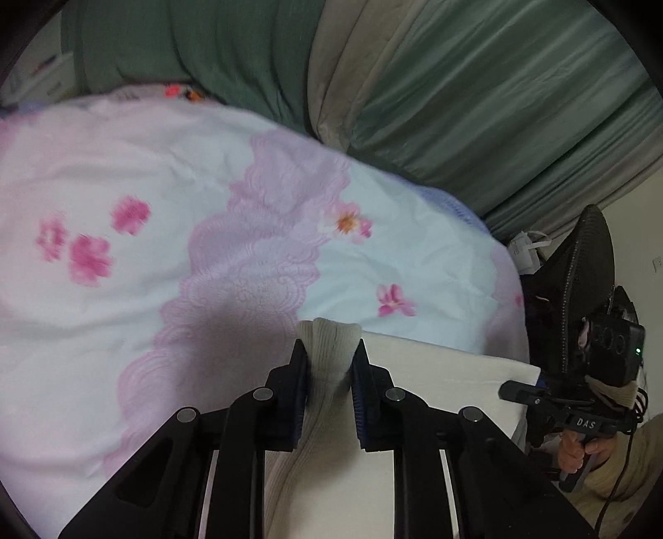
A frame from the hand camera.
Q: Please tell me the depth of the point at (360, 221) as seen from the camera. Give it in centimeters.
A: I'd estimate 28.5 cm.
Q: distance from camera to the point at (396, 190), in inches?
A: It's roughly 12.3 in from the lens.
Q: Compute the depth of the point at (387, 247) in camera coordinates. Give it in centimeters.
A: Maybe 29.0 cm.
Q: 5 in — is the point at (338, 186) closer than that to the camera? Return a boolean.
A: False
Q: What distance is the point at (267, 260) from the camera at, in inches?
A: 9.1 in or so.
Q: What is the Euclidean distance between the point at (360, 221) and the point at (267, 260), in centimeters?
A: ~11.8 cm
